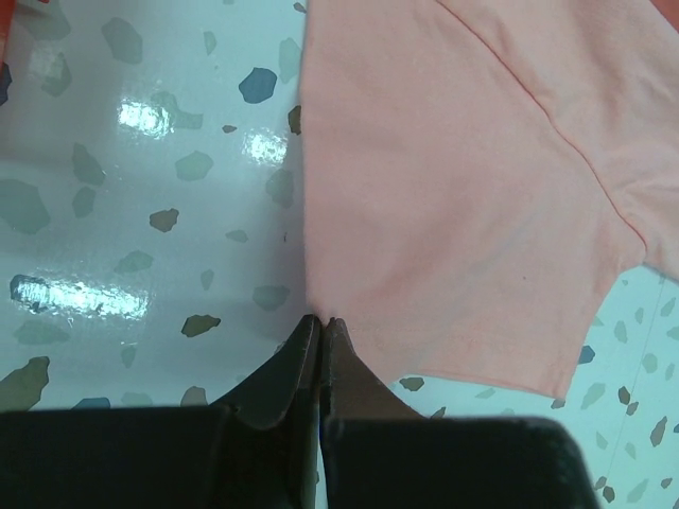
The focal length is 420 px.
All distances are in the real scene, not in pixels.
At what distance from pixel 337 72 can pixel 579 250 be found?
15.6 centimetres

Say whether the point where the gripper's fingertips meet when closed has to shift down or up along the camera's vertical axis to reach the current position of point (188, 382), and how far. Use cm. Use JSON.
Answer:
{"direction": "down", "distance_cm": 2.7}

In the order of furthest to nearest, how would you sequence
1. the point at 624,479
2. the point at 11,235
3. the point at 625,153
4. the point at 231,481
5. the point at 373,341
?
1. the point at 624,479
2. the point at 625,153
3. the point at 373,341
4. the point at 11,235
5. the point at 231,481

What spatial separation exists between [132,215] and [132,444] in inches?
5.62

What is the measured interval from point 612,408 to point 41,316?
30.1 cm

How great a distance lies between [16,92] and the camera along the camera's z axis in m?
0.139

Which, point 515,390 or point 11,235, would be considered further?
point 515,390

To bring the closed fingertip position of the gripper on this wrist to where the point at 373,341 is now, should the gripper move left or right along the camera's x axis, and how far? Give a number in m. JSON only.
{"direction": "right", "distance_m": 0.021}

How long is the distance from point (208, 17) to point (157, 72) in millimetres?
28

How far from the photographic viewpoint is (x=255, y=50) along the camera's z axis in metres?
0.159

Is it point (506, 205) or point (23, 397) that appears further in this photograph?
point (506, 205)

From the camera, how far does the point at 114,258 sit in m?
0.155

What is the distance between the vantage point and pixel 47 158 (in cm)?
14.4

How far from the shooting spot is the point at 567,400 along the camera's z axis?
23.7 centimetres

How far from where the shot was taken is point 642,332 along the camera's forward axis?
248 millimetres

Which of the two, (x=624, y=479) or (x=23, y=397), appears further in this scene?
(x=624, y=479)

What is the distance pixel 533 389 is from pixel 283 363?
178mm

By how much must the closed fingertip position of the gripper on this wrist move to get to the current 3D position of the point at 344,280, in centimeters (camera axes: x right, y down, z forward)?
(0.7, -1.5, 3.1)

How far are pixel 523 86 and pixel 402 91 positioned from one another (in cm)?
6.3

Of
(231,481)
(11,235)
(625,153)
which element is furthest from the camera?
(625,153)

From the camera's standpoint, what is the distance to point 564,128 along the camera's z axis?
0.667ft

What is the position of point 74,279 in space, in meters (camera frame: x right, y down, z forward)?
(-0.101, 0.008, 0.152)

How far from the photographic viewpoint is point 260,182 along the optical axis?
0.167 meters

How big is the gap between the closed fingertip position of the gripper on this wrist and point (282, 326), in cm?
3.7

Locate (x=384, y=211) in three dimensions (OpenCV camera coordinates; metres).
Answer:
(0.017, -0.020, 0.180)

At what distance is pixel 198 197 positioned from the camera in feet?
0.529

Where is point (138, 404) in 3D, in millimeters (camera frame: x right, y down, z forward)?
(-84, 59, 166)
